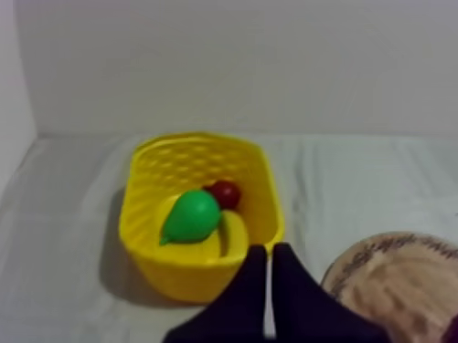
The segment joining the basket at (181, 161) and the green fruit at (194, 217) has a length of 10 cm.
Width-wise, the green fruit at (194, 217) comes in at 8 cm.
